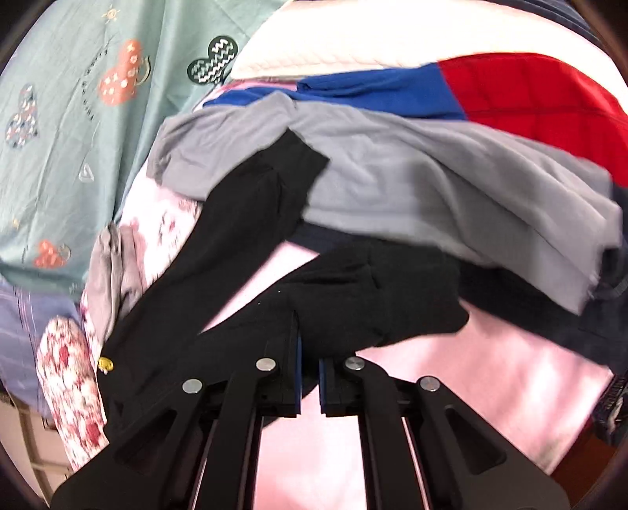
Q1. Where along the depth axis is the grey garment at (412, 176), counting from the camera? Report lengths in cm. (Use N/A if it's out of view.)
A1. 18.1 centimetres.

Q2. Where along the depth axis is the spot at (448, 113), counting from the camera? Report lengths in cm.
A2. 17.7 centimetres.

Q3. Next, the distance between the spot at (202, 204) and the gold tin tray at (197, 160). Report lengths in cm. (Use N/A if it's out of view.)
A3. N/A

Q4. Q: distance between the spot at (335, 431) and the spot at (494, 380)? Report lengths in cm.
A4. 13.2 centimetres.

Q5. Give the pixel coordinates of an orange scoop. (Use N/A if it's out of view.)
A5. N/A

